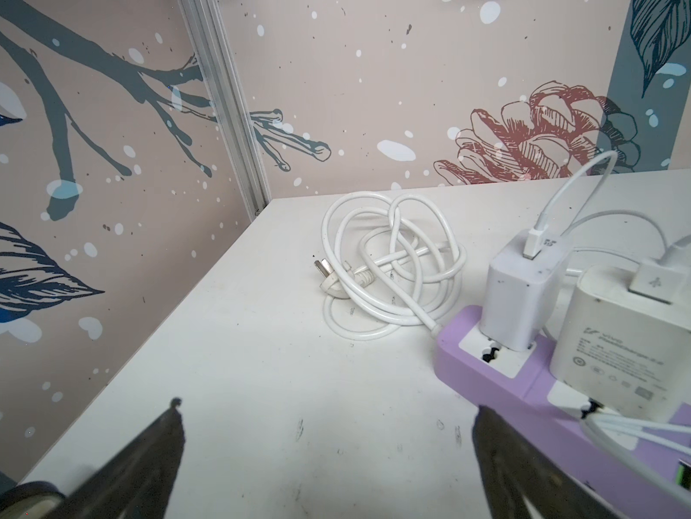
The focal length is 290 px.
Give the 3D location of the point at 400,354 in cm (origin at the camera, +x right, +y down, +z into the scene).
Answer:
(4.2, 6.9, 23.2)

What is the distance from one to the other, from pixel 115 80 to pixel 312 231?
0.935 ft

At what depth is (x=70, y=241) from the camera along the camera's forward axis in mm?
271

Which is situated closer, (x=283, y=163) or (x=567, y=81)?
(x=567, y=81)

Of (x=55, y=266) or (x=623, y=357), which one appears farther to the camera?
(x=55, y=266)

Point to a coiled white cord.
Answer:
[392, 265]

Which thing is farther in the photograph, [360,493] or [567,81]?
[567,81]

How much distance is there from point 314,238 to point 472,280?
20.1 cm

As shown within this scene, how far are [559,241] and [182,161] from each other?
44.8 centimetres

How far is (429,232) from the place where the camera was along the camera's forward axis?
367 mm

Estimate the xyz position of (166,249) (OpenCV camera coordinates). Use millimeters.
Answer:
(-247, -13, 383)

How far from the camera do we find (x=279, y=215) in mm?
476

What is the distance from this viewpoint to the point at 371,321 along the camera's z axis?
0.262m

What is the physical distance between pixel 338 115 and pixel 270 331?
364mm

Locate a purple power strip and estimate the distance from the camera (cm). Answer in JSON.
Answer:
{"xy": [496, 382], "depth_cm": 17.3}

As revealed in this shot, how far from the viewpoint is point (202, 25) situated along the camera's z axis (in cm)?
41.7

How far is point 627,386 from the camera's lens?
0.468 feet

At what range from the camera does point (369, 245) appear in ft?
1.198

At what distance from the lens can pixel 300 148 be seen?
20.57 inches
